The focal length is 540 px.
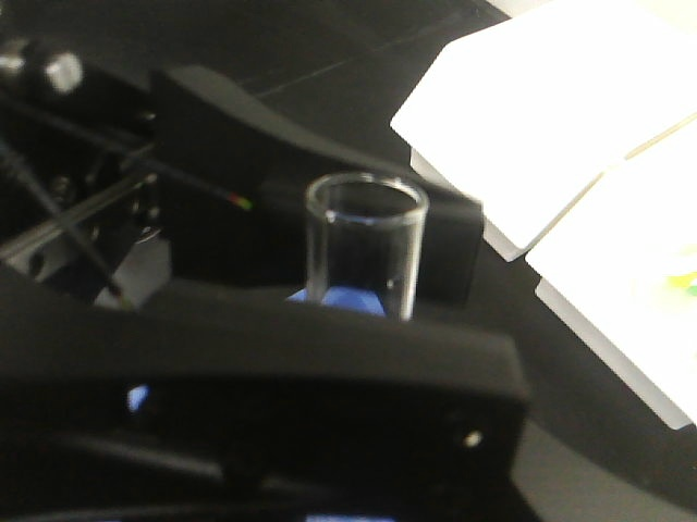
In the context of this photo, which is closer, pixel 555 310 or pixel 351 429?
pixel 351 429

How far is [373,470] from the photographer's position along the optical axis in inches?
2.65

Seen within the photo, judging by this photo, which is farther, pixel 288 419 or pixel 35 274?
pixel 35 274

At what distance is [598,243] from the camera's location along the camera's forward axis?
0.425m

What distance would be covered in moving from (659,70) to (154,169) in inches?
19.16

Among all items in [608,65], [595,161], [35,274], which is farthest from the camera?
[608,65]

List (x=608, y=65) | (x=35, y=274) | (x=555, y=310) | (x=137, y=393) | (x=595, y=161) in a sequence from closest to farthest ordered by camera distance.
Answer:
(x=137, y=393) → (x=35, y=274) → (x=595, y=161) → (x=555, y=310) → (x=608, y=65)

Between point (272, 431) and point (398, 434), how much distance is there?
0.57 inches

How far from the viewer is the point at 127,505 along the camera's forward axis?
0.066 metres

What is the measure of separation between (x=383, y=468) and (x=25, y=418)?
0.042 meters

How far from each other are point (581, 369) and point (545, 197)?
13.0 centimetres

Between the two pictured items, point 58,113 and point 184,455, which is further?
point 58,113

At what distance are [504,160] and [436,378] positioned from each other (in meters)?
0.420

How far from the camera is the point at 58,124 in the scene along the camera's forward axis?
0.122 metres

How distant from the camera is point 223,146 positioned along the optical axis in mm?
119

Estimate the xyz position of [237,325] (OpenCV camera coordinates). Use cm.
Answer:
(-1.3, 0.9, 6.2)

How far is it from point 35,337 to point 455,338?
0.050 meters

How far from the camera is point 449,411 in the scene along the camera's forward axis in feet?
0.202

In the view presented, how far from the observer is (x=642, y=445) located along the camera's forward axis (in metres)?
0.372

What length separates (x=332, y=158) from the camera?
0.114 meters

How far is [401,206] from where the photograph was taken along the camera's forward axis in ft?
0.349

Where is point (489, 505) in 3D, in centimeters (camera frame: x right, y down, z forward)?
(1.7, 3.2, 6.8)

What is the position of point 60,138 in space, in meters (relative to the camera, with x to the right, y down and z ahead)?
(-0.066, -0.025, 0.125)
